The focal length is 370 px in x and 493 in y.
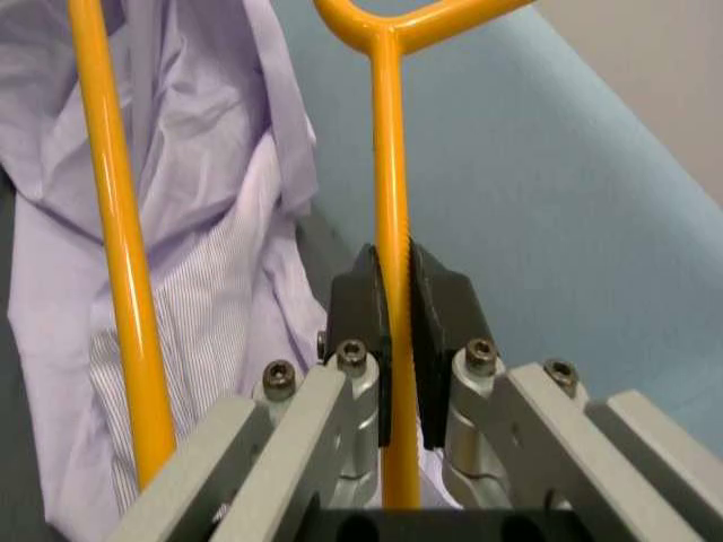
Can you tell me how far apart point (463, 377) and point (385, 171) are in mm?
64

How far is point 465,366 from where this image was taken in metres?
0.086

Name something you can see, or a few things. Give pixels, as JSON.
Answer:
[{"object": "orange hanger", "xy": [388, 169]}]

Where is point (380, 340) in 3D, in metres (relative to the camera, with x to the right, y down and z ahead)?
(0.005, 0.012, 0.092)

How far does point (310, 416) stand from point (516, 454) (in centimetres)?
4.1

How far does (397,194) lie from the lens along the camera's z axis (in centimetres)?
12.5

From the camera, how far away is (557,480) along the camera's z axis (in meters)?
0.063

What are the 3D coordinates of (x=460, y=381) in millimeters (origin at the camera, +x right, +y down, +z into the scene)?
(23, 18, 84)

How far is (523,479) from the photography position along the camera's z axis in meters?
0.072

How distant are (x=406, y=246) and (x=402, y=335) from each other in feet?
0.075

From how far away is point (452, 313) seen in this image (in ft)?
0.324

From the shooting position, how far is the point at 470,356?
8.5 cm

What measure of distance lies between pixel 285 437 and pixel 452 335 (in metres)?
0.047

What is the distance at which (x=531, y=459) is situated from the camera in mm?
68

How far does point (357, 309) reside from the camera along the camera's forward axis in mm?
101
